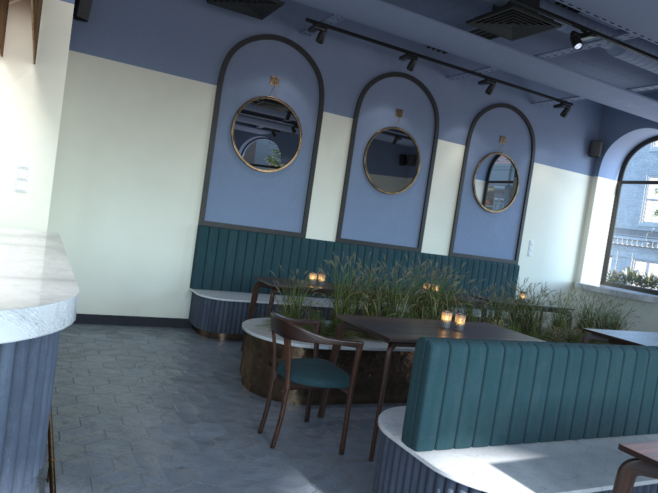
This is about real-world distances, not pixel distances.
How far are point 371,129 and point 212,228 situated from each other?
7.79ft

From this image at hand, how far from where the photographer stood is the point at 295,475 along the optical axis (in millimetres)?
3125

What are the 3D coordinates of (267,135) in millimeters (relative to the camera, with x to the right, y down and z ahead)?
(-700, -1264, 6497)

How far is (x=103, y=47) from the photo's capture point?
5648 millimetres

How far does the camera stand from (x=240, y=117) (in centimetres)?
633

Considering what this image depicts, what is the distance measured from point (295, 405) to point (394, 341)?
1205 millimetres

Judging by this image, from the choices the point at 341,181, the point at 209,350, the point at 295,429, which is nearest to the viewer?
the point at 295,429

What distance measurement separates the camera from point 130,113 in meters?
5.83

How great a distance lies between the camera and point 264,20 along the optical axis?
6.35m

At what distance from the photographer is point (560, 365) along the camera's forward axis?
2.88 meters

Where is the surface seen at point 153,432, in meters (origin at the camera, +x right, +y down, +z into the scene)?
(-1.06, 1.12, 3.42)

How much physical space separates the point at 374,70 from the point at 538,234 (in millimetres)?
3628

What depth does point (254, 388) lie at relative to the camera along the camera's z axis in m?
4.40

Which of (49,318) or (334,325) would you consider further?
(334,325)

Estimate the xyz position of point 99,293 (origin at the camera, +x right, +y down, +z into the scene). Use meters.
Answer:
(-2.37, 0.49, 5.88)

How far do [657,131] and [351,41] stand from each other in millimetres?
4890

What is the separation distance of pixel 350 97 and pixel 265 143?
126 cm

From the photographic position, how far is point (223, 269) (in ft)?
20.9

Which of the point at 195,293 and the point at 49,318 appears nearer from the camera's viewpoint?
the point at 49,318

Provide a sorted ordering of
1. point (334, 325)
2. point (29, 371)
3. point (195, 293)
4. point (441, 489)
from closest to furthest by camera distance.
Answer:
point (29, 371), point (441, 489), point (334, 325), point (195, 293)

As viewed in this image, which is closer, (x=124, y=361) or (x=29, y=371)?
(x=29, y=371)

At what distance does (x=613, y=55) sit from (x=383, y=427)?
201 inches

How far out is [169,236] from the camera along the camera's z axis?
6134 mm
